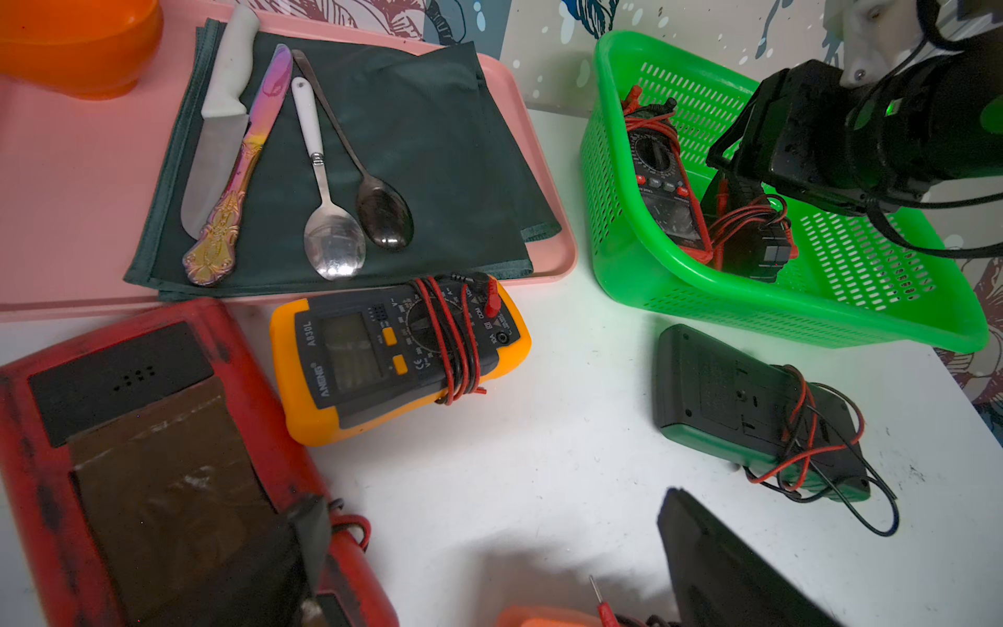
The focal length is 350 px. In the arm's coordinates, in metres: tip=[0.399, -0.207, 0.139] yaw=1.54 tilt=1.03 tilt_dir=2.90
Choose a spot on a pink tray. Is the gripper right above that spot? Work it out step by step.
Pink tray: at (81, 153)
Where the gripper would land: (425, 514)
Error right in the image ≈ -0.235 m
Error up in the image ≈ 0.187 m
Image right, in the arm's axes = (cos(yaw), sin(yaw)) = (cos(1.54), sin(1.54)) = (0.031, 1.000)
Image up, in the arm's axes = (-sin(yaw), cos(yaw)) = (-1.000, 0.031)
Move = error right · image right + error up · image up = -0.235 · (0.031, 1.000) + 0.187 · (-1.000, 0.031) = (-0.194, -0.229) m
Target = tip + move = (0.399, -0.207) + (-0.194, -0.229) = (0.205, -0.436) m
Length of the move = √((-0.194)² + (-0.229)²) = 0.300 m
Lined up (within 0.02 m)? 0.300 ≥ 0.02, so no
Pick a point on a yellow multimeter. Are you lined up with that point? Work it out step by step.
Yellow multimeter: at (357, 358)
Where the gripper would land: (425, 514)
Error right in the image ≈ -0.048 m
Error up in the image ≈ 0.066 m
Image right, in the arm's axes = (cos(yaw), sin(yaw)) = (cos(1.54), sin(1.54)) = (0.031, 1.000)
Image up, in the arm's axes = (-sin(yaw), cos(yaw)) = (-1.000, 0.031)
Move = error right · image right + error up · image up = -0.048 · (0.031, 1.000) + 0.066 · (-1.000, 0.031) = (-0.067, -0.046) m
Target = tip + move = (0.399, -0.207) + (-0.067, -0.046) = (0.332, -0.253) m
Length of the move = √((-0.067)² + (-0.046)²) = 0.081 m
Lined up (within 0.02 m)? 0.081 ≥ 0.02, so no
